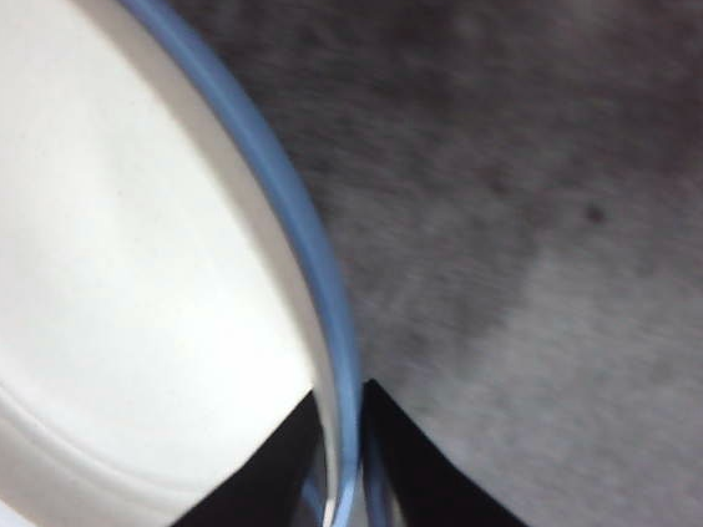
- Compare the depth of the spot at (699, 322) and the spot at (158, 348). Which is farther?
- The spot at (158, 348) is further away.
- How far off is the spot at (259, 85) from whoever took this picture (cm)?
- Somewhere near 17.1 centimetres.
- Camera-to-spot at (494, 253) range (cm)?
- The camera is 15.9 centimetres from the spot at (494, 253).
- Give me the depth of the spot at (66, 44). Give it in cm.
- Around 12.8 centimetres.
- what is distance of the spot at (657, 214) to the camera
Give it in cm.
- The depth is 13.8 centimetres.
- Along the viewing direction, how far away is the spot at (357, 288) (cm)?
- The camera is 18.4 centimetres from the spot at (357, 288).
